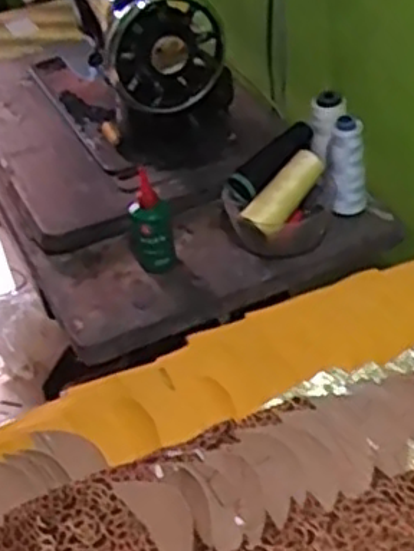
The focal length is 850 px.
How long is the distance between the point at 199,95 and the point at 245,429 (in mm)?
464

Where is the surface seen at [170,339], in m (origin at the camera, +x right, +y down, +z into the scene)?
(-0.038, 0.067, 0.891)

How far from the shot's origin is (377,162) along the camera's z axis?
104.3cm

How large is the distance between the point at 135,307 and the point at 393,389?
0.929ft

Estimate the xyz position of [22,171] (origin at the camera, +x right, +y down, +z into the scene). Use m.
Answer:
(-0.239, -0.135, 1.113)

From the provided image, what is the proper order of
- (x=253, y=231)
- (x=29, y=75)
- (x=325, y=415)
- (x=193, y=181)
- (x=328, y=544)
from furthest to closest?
1. (x=29, y=75)
2. (x=193, y=181)
3. (x=253, y=231)
4. (x=325, y=415)
5. (x=328, y=544)

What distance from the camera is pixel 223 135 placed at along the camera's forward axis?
3.630 feet

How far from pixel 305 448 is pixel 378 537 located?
100 millimetres

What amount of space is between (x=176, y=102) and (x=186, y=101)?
0.015 m

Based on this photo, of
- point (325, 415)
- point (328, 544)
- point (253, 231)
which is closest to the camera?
point (328, 544)

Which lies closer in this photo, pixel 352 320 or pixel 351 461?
pixel 351 461

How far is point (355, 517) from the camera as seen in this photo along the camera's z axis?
25.34 inches

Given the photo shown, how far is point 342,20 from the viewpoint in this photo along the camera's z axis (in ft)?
3.358

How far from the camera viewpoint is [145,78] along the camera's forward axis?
0.978 m

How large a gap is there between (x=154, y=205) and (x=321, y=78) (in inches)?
14.25

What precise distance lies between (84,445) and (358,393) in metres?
0.242

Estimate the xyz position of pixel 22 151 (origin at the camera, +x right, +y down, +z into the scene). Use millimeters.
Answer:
(-248, -167, 1158)

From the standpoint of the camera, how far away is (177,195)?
1.042 metres

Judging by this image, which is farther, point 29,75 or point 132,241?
point 29,75

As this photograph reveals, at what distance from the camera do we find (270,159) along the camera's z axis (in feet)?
3.088

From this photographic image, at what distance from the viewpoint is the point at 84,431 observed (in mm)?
749

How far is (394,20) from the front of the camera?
37.29 inches

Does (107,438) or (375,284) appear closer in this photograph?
(107,438)
